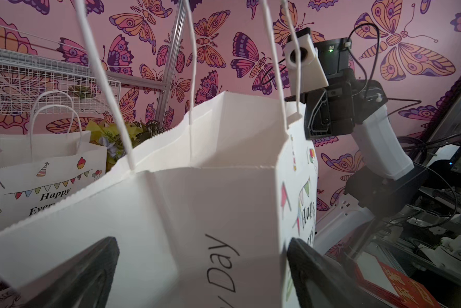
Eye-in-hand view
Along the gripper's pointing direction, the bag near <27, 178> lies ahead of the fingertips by 18.7 centimetres.
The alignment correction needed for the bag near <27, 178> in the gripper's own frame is 30.7 centimetres left and 9.3 centimetres down.
